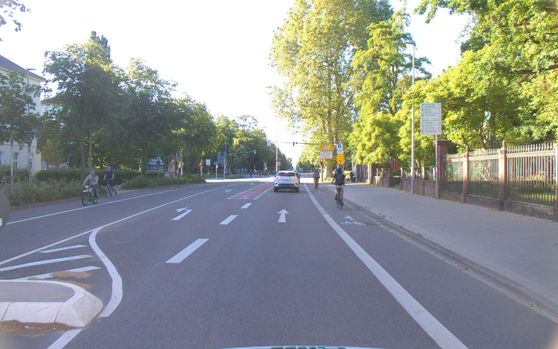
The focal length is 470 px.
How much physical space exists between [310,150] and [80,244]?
2582 inches

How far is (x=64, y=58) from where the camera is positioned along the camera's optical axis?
28.1 m

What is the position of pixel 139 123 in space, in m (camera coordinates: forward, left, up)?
(41.76, 12.84, 4.12)

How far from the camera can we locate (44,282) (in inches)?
224

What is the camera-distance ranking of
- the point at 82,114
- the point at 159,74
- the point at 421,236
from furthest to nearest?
1. the point at 159,74
2. the point at 82,114
3. the point at 421,236

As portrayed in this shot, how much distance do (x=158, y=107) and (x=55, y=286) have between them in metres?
37.5

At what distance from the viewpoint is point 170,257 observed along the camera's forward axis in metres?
8.46

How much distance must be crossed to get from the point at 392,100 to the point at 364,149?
8.14m

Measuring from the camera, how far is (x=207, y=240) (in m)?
10.6

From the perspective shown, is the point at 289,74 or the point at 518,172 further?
the point at 289,74

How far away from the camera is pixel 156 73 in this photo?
43812 millimetres

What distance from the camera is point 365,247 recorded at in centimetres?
1000

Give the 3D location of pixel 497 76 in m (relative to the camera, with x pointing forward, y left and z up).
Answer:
(19.07, -8.67, 3.68)

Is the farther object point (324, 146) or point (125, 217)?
point (324, 146)

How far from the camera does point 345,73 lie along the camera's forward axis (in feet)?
246

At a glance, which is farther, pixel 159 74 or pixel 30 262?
pixel 159 74

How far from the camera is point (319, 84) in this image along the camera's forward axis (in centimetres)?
6064

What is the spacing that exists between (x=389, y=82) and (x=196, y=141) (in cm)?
2521

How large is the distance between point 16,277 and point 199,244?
383 centimetres

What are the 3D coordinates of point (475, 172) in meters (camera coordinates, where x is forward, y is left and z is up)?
(19.08, -7.80, -0.02)

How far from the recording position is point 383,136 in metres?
40.5

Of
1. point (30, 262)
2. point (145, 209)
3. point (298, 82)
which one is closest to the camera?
point (30, 262)

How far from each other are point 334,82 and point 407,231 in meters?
53.7
